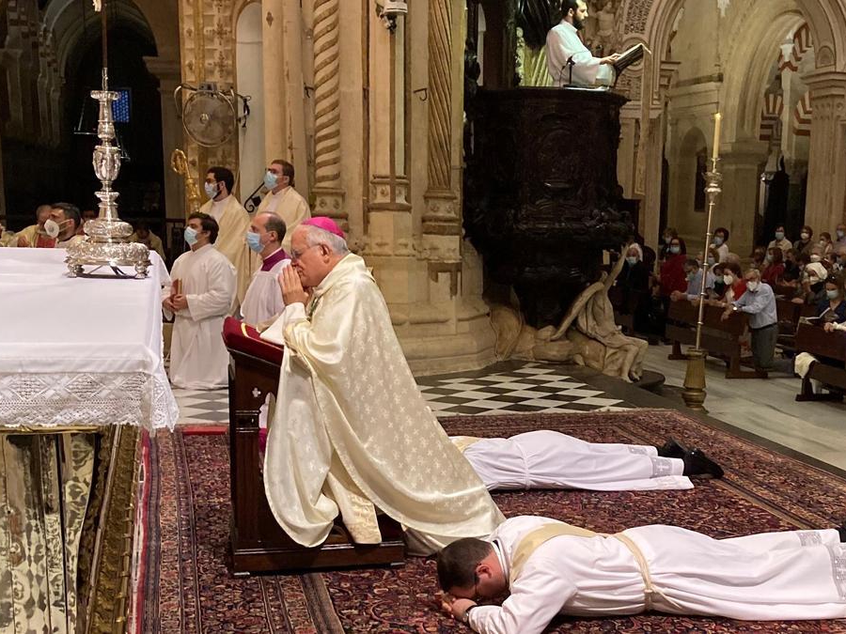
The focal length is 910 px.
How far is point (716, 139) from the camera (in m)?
6.637
